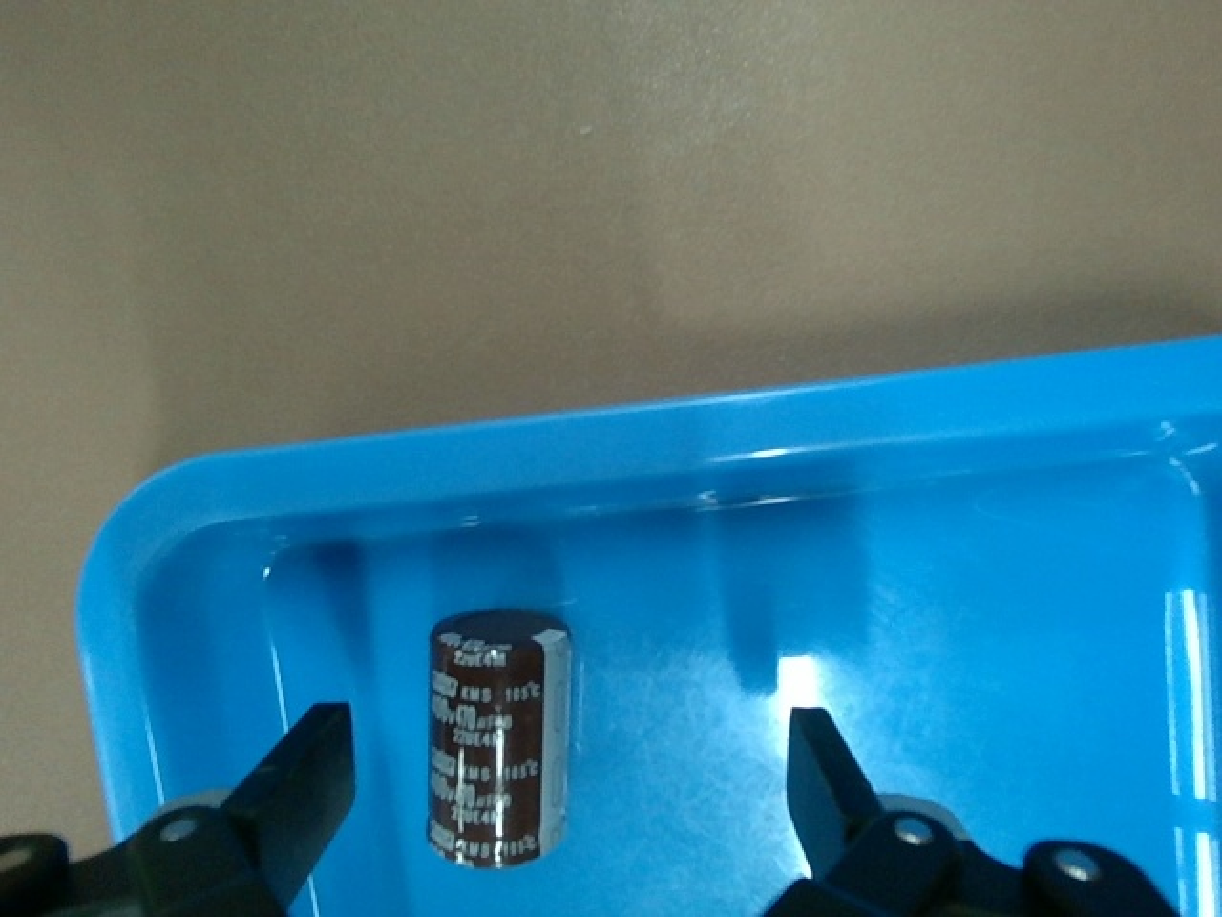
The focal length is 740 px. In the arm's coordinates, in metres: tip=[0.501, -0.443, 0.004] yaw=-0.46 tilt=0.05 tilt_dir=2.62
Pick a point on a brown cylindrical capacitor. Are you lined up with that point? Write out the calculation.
Brown cylindrical capacitor: pixel (503, 734)
Going straight down, the gripper lands at: (570, 746)
Gap right in the picture ~ -0.012 m
Gap up in the picture ~ 0.010 m
Picture right, in the arm's axes = (cos(yaw), sin(yaw)) = (cos(-0.46), sin(-0.46)) = (0.896, -0.444)
Picture up, in the arm's axes = (-sin(yaw), cos(yaw)) = (0.444, 0.896)
Move = gap right * picture right + gap up * picture up = -0.012 * (0.896, -0.444) + 0.010 * (0.444, 0.896) = (-0.006, 0.014) m
Target = tip + move = (0.501, -0.443) + (-0.006, 0.014) = (0.495, -0.429) m
Distance to move = sqrt((-0.006)**2 + 0.014**2) = 0.015 m
Lined up (within 0.02 m)? 0.015 < 0.02, so yes
